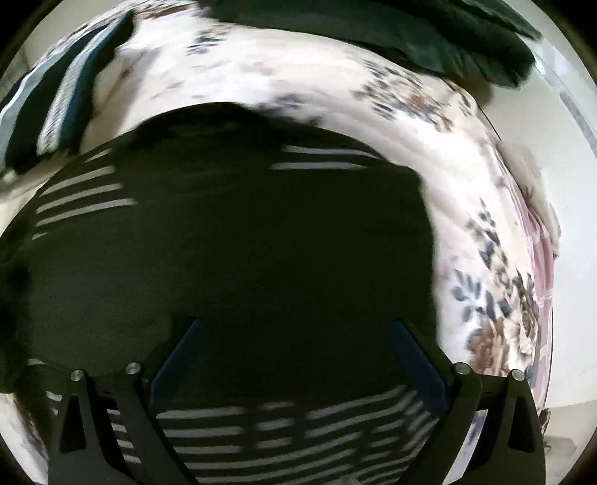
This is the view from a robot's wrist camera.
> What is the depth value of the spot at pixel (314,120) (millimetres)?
around 250 millimetres
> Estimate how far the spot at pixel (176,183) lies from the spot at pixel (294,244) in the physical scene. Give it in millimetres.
around 123 millimetres
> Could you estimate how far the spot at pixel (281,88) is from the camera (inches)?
around 10.0 inches
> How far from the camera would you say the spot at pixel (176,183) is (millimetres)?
around 185 millimetres
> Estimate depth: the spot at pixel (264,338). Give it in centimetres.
around 16.8 centimetres
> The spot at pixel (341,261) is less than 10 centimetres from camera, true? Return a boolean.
false
